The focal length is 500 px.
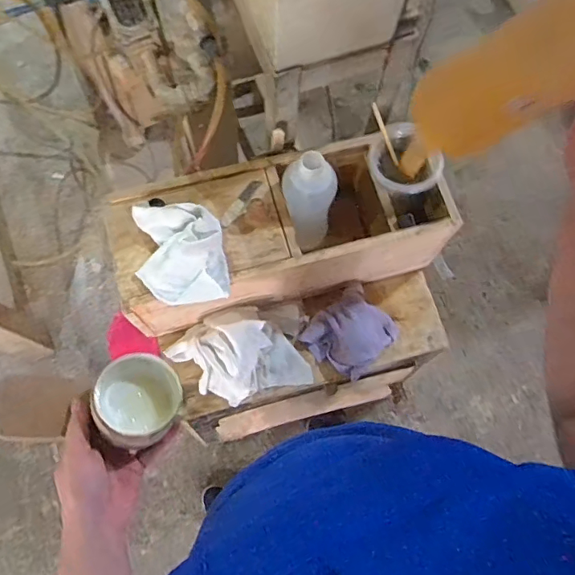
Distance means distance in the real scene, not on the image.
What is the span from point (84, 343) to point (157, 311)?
2.563 feet

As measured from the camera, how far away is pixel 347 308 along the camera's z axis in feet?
2.817

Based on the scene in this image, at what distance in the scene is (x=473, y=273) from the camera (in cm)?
152.6

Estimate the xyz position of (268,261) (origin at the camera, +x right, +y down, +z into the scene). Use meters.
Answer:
(-0.028, -0.039, 0.740)

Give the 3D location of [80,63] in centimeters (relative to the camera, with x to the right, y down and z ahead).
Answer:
(-58.1, -62.8, 139.2)

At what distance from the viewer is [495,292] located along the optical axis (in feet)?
4.914

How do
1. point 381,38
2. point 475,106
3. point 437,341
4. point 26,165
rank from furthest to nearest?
point 26,165 → point 437,341 → point 381,38 → point 475,106

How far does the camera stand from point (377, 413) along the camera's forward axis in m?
1.397

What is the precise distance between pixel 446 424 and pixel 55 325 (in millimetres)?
1180

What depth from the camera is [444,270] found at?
1.545 m

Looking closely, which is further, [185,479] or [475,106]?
[185,479]

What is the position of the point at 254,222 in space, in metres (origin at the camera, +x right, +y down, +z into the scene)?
(-0.050, -0.100, 0.758)

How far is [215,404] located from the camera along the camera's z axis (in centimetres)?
85.0

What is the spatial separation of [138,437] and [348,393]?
86.2 centimetres

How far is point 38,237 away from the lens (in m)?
1.533

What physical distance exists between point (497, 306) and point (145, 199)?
1.143 m

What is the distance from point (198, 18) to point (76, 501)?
622 millimetres

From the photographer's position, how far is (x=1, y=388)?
1388mm

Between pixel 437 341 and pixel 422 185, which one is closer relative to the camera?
pixel 422 185

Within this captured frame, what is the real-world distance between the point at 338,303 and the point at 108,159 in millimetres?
1136

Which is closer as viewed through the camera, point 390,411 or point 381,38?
point 381,38

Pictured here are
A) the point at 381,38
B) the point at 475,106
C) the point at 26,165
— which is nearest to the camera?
the point at 475,106

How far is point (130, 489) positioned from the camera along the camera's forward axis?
46.5cm
